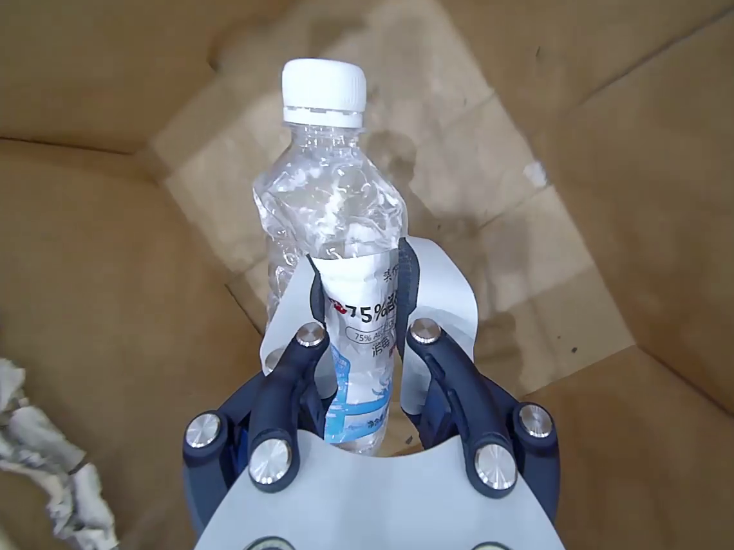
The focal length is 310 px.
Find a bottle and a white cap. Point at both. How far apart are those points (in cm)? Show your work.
Bottle: at (324, 202), depth: about 10.6 cm
White cap: at (322, 91), depth: about 9.8 cm
Gap in the image plane: about 3.4 cm
Depth gap = 10.6 - 9.8 = 0.8 cm
Distance = sqrt(gap in the image plane^2 + depth gap^2) = sqrt(3.4^2 + 0.8^2) = 3.5 cm
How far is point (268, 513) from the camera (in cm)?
5.8
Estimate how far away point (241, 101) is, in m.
0.199
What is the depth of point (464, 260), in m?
0.199
